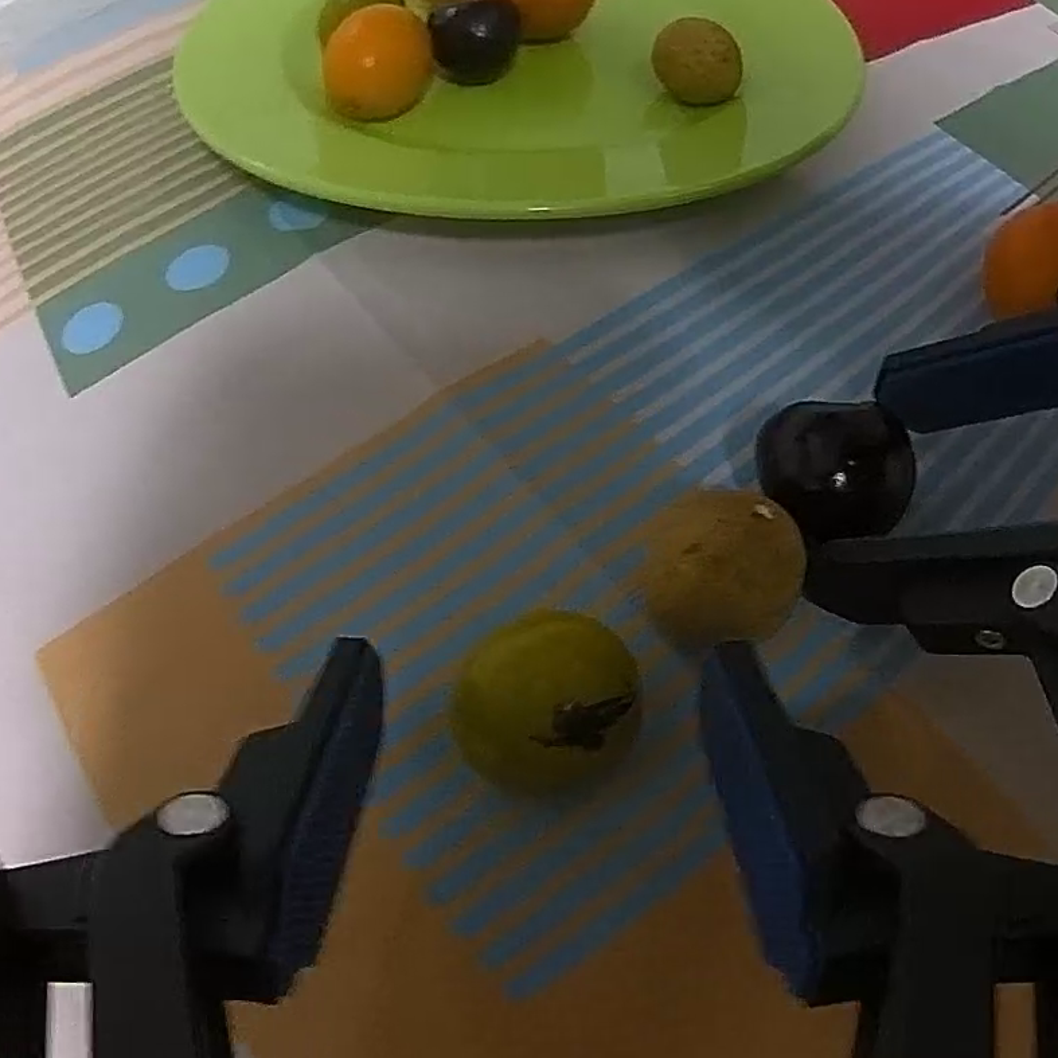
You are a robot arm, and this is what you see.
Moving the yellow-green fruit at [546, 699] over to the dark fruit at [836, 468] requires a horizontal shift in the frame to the right.
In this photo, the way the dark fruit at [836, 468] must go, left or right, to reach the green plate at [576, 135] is left.
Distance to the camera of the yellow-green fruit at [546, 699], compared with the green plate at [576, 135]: closer.
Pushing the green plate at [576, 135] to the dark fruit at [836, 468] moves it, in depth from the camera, closer
